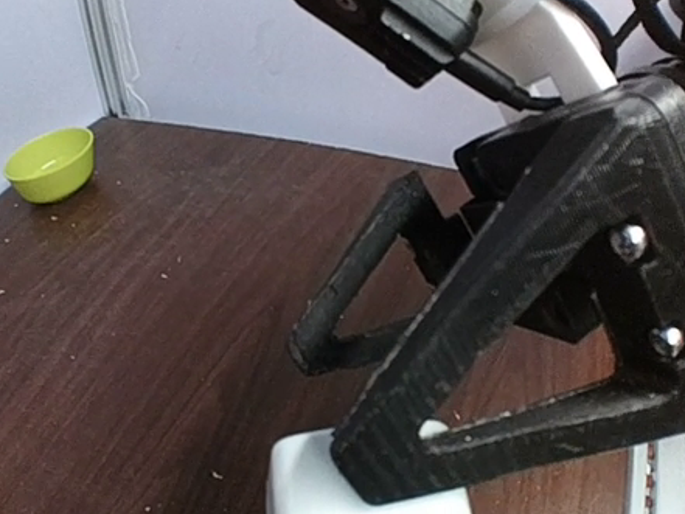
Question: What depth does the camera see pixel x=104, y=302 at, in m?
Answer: 0.415 m.

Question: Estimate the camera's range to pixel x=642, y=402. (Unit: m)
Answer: 0.084 m.

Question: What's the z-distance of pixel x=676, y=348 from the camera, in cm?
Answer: 8.0 cm.

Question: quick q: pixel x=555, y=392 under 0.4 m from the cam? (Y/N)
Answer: Y.

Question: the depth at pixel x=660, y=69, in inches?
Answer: 5.2 in.

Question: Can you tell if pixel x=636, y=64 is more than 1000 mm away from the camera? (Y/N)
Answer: N.

